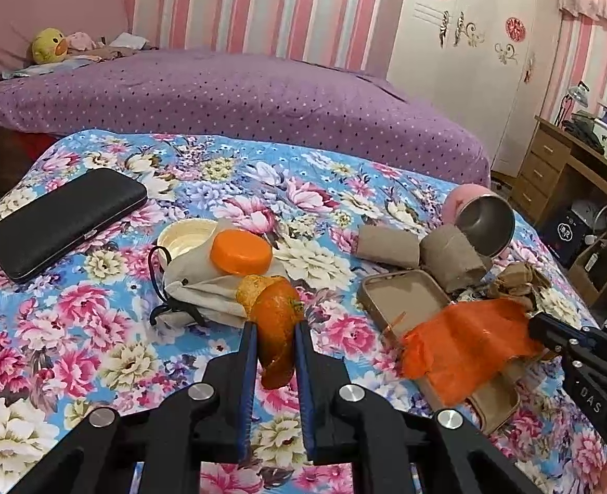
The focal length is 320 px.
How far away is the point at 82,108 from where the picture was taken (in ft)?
2.58

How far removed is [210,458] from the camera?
0.197ft

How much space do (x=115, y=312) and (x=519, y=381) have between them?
305mm

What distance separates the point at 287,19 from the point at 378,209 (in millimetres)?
2706

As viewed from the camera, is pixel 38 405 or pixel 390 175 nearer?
pixel 38 405

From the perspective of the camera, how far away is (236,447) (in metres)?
0.06

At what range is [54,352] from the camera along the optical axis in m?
0.14

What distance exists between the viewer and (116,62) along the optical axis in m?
1.21

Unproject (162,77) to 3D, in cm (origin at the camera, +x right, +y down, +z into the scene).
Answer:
(-47.7, -59.5, 92.7)

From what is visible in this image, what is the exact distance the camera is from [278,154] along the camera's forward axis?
39.2cm

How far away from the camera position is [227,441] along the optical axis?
2.37 inches

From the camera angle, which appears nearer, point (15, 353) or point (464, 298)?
point (15, 353)

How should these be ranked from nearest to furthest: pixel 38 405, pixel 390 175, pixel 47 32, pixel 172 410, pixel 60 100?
pixel 172 410 < pixel 38 405 < pixel 390 175 < pixel 60 100 < pixel 47 32

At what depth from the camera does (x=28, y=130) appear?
2.548 feet

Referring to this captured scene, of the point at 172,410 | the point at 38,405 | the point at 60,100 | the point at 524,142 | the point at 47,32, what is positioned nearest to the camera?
the point at 172,410

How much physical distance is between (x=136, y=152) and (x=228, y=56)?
1.81m

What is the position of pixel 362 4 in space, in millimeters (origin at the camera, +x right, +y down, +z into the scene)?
(568, -2115, 2198)

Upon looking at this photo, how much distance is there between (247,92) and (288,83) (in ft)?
0.83

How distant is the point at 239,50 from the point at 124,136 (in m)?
2.56

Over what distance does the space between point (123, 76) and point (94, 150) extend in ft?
2.81

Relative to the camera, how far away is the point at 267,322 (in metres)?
0.11

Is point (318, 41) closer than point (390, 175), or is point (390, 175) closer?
point (390, 175)

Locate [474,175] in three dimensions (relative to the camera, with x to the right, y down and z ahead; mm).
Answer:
(620, -257, 1023)
